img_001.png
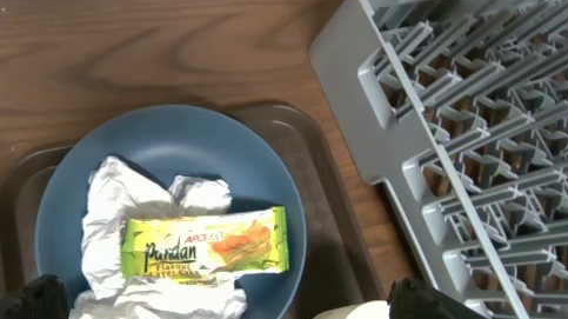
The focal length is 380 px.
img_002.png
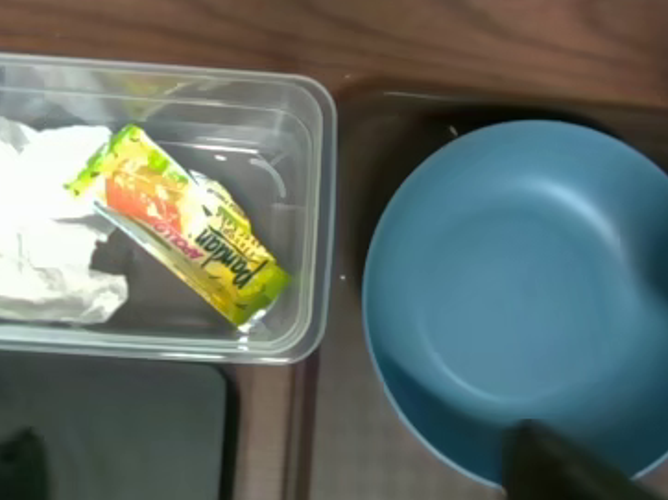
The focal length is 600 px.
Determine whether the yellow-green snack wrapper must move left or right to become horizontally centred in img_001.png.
right
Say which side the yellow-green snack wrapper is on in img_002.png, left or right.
left
